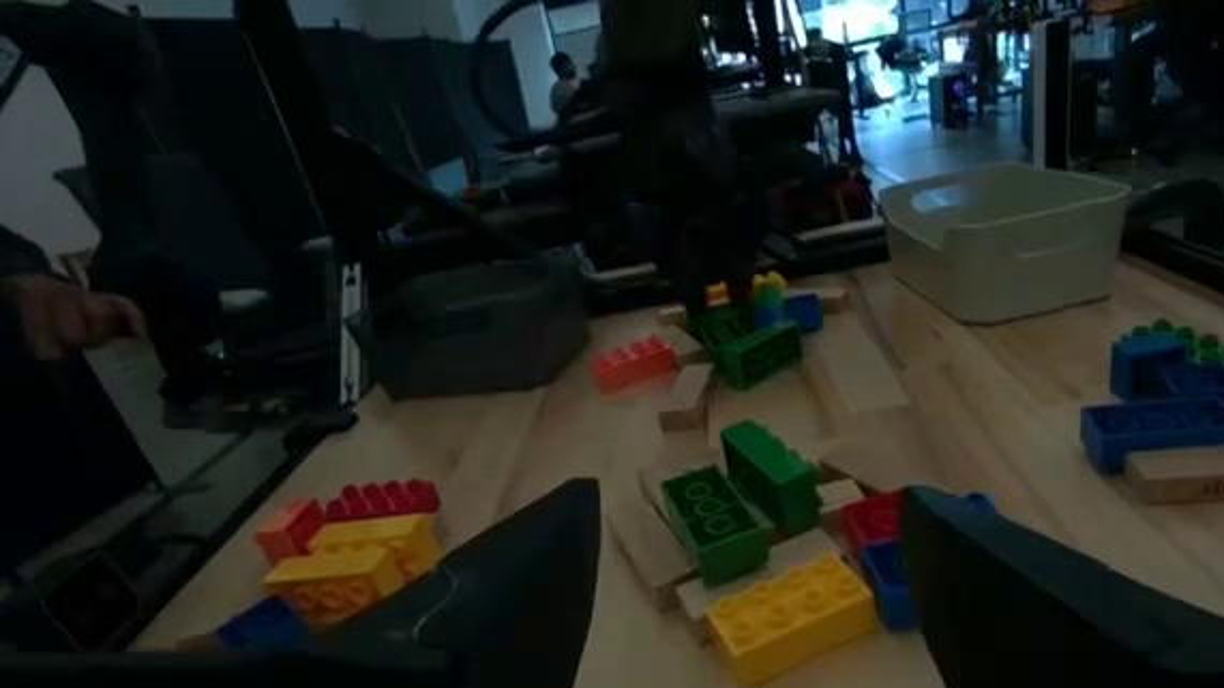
Query: The small blue brick near (802,303) is fixed. To meet it, should the blue block near (1160,425) go farther from the camera or closer to the camera? Reply with one of those two words.
Result: Farther
Query: From the small blue brick near (802,303) to the green brick near (721,534): what is the 3D move in camera-relative left/right, up/down and forward/back?
Result: 8cm to the left, 14cm down, 29cm back
Query: Which horizontal direction in the frame leads the green brick near (721,534) to the blue block near (1160,425)?
Result: Right
Query: Does the green brick near (721,534) measure under 5cm across? True or false?
Result: True
Query: in the photo, does the blue block near (1160,425) have to go down or up to get to the small blue brick near (802,303)?
Result: Up
